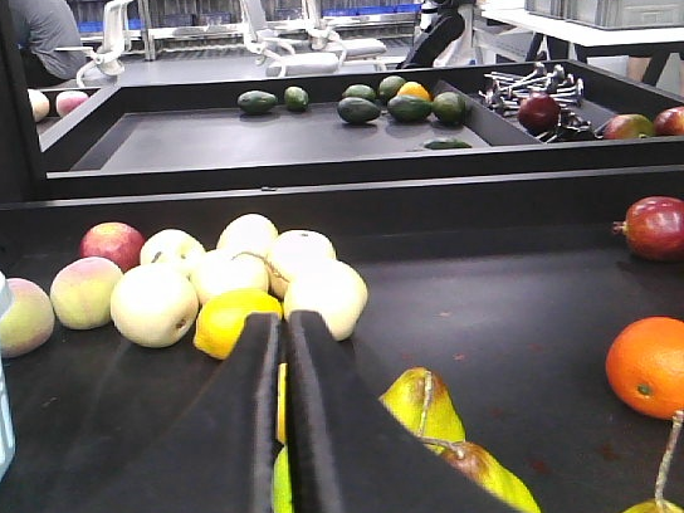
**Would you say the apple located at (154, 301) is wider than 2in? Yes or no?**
Yes

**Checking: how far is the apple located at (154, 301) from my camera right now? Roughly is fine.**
24in

